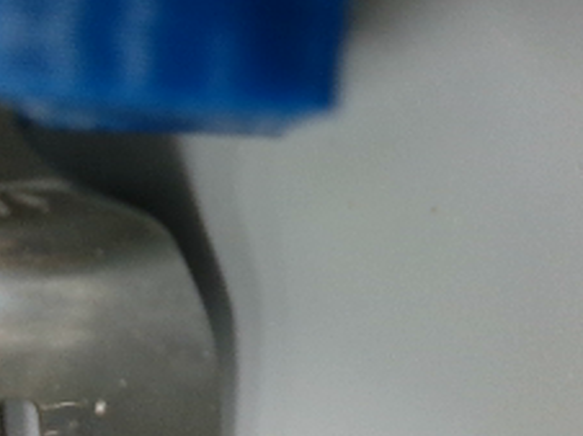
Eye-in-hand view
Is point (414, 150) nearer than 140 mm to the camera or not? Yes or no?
yes

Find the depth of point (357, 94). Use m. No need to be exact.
0.08 m

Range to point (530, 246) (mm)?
84 mm

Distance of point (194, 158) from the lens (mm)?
78 mm

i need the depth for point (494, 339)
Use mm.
89 mm

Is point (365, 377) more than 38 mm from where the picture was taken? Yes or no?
yes

